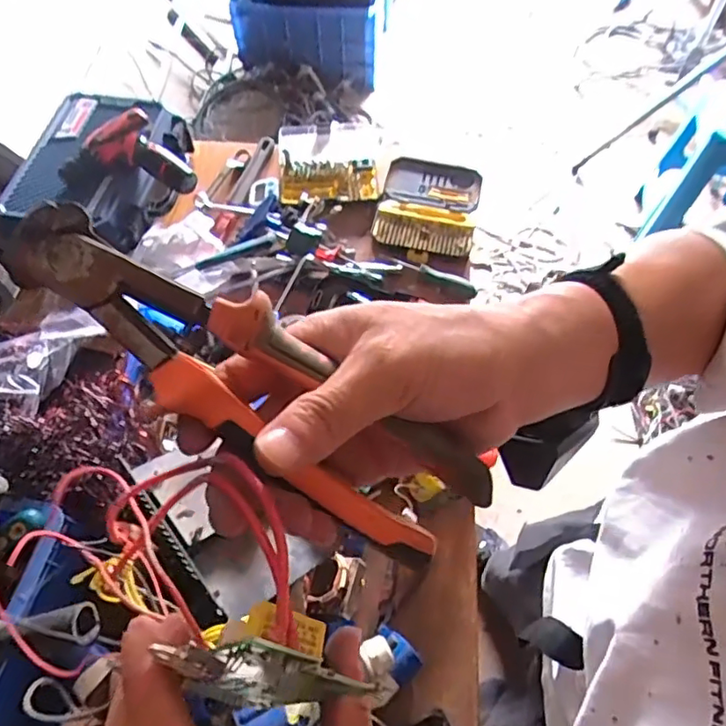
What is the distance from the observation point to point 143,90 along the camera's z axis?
85.83 inches

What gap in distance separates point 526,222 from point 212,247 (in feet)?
5.099

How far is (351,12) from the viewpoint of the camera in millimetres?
2361

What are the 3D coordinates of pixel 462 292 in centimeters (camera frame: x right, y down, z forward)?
(18.3, -13.0, 106.2)

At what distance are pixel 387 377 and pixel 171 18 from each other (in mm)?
2820

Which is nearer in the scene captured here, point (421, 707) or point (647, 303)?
point (647, 303)

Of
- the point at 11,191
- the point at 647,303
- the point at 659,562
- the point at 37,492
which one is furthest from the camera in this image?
the point at 11,191

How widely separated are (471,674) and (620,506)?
40.5 cm

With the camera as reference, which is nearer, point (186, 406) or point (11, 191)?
point (186, 406)

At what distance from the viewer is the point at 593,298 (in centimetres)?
27.1

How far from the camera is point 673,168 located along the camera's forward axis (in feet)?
7.395

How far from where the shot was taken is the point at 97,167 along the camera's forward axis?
1.023 m

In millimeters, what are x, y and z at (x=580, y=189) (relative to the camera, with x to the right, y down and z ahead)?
(907, -724, 2403)

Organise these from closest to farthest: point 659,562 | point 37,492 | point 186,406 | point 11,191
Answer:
point 186,406, point 659,562, point 37,492, point 11,191

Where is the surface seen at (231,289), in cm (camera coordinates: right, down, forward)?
(-22.8, -12.7, 100.0)

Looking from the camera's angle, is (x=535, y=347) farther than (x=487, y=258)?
No

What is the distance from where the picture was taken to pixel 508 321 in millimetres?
226

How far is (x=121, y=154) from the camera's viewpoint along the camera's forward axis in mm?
1031

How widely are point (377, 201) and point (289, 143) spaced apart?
0.237 metres

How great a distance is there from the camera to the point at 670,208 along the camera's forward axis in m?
2.081

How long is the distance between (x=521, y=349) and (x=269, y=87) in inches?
97.72

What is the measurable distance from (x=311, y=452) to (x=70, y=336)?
2.684ft

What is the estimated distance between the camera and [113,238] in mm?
1013
